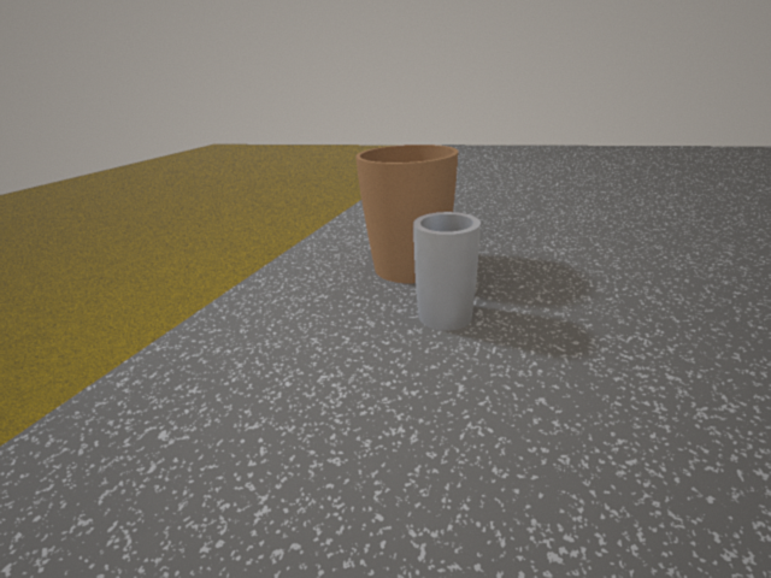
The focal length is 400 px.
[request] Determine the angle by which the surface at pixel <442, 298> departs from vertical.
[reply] 2 degrees
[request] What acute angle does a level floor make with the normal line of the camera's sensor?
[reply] 28 degrees
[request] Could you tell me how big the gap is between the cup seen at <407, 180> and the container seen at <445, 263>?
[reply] 2.7 cm
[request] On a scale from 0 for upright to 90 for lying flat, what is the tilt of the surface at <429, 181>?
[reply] 3 degrees
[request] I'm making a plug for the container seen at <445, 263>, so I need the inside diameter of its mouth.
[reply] 3.3 cm
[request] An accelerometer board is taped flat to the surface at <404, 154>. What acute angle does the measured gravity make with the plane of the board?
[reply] 2 degrees
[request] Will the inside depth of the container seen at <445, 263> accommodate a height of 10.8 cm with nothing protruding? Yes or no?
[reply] no
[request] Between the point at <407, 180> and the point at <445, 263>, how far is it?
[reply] 7.7 cm
